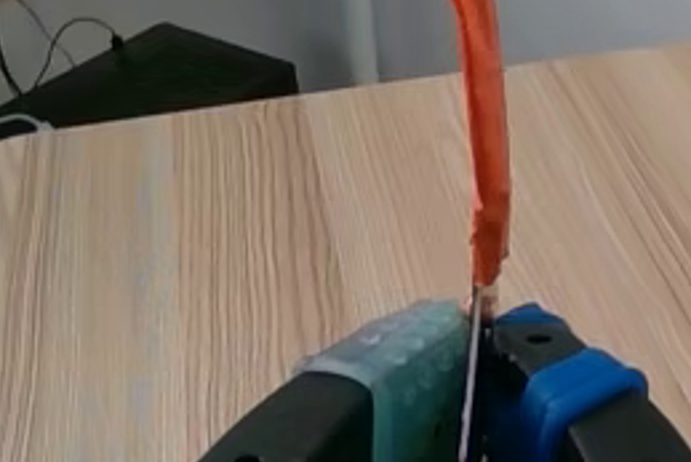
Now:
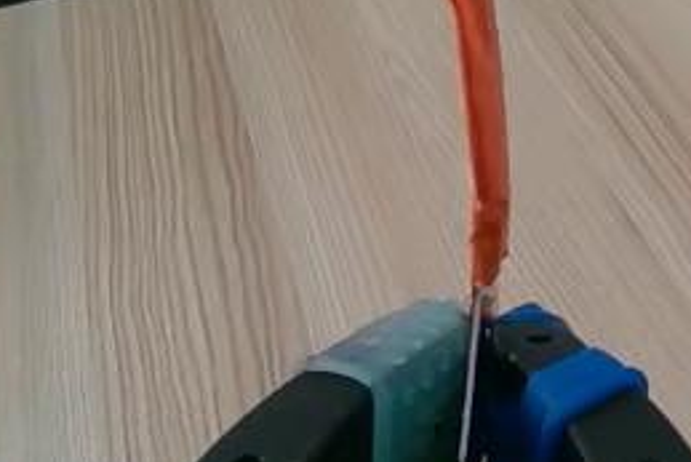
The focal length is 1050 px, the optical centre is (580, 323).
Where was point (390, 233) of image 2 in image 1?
hidden
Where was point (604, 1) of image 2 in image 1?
[667, 170]
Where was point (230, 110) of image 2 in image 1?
[323, 242]
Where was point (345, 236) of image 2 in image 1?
hidden
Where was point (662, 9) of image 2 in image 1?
out of view
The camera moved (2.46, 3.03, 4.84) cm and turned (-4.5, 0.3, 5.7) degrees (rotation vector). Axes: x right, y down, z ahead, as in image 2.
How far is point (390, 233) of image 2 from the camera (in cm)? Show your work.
Same point in image 1: hidden, so can't triangulate
Estimated depth ≈ 44.8 cm
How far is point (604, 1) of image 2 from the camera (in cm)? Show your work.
Same point in image 1: (667, 170)
Lens distortion: small
Corrected for the turn = (667, 170) rotated by (4.5, -0.3, -5.7) degrees = (643, 77)
Disparity in y = 77 − 1 = 76 px
Pixels from centre = 77 − 323 = -246 px
Depth = (focal length × move down − pixels from centre × move ahead) / disparity = (1050 × 3.03 − (-246) × 4.84) / 76 = (3181.5 − (-1190.64)) / 76 = 4372.14 / 76 = 57.5 cm
